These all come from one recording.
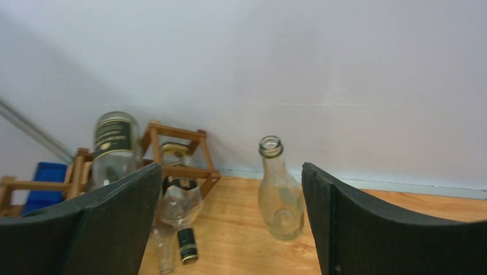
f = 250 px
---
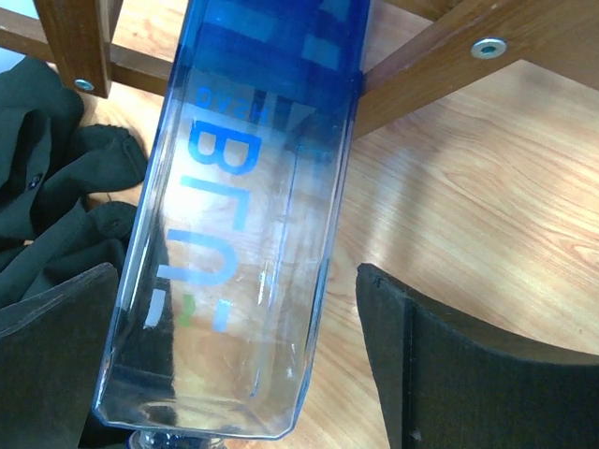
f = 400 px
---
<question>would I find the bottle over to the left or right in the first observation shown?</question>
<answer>Left.</answer>
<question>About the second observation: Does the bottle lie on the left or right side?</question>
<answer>Left.</answer>
